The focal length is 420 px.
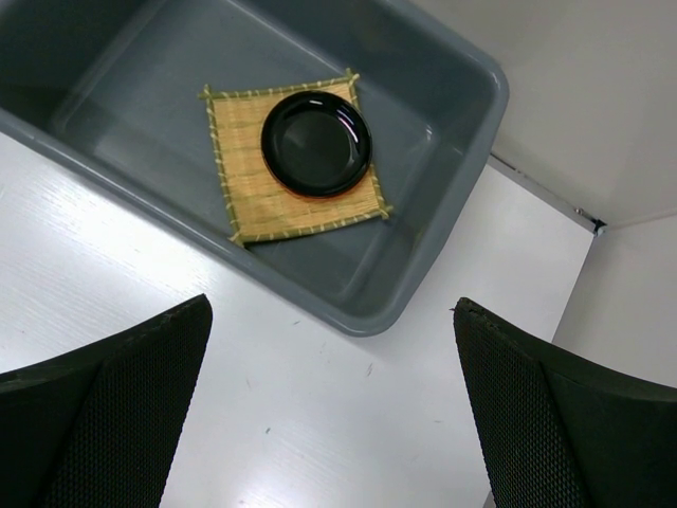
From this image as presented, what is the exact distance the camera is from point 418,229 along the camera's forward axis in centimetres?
49.9

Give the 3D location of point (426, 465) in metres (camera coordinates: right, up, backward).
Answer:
(0.108, -0.293, -0.564)

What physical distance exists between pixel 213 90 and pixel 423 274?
1.267 feet

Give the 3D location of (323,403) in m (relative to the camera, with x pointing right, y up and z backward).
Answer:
(-0.033, -0.202, -0.549)

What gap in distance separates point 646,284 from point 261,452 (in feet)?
1.82

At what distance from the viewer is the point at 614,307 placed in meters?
0.58

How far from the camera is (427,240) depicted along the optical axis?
45.5cm

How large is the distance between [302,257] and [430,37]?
320mm

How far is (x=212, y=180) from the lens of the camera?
21.82 inches

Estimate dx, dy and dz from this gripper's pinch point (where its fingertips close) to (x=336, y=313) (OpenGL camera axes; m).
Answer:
(-0.005, -0.045, -0.274)

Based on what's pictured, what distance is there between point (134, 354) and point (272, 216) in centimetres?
46.7

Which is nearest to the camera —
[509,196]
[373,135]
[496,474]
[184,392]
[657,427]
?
[657,427]

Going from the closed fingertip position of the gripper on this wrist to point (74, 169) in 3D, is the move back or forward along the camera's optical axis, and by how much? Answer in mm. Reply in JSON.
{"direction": "forward", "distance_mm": 254}

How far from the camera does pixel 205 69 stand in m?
0.58

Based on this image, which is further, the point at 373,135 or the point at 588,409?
the point at 373,135

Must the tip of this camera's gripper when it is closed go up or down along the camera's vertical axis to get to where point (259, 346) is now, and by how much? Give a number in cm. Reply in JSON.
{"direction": "down", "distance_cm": 10.6}

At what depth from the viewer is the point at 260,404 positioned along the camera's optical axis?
533 mm

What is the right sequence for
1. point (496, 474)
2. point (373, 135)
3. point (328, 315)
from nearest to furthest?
point (496, 474)
point (328, 315)
point (373, 135)

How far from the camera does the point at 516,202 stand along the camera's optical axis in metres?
0.65

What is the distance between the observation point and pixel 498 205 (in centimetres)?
64.6

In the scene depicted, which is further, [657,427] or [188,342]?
[188,342]

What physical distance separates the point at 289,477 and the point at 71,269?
0.38 metres

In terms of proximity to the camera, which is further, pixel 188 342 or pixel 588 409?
pixel 188 342

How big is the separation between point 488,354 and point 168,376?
0.09 meters

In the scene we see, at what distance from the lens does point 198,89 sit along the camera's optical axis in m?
0.57

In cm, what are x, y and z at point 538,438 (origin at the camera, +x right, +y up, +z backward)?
(3.8, -3.8, -8.3)

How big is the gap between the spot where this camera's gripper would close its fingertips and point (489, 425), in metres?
0.07
